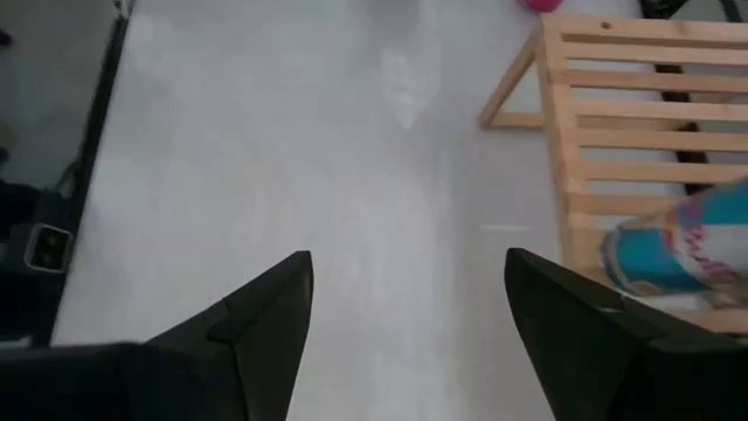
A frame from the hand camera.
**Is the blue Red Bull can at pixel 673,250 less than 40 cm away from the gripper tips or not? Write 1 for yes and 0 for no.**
1

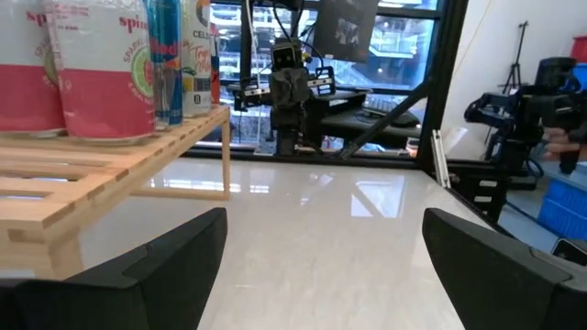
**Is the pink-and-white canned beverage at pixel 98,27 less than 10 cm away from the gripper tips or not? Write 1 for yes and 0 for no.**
0

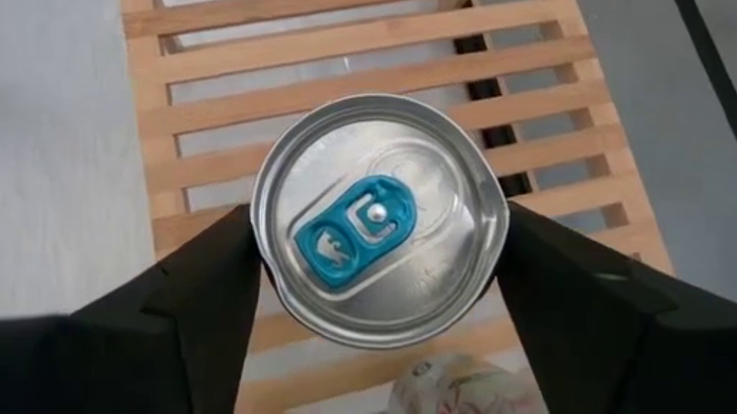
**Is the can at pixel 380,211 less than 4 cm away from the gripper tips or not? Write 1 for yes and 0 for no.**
1

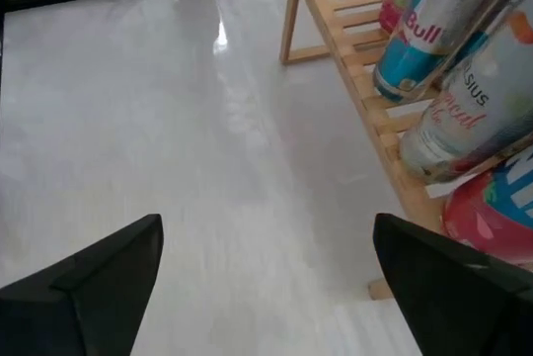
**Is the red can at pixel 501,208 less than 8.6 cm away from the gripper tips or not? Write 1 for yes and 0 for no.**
0

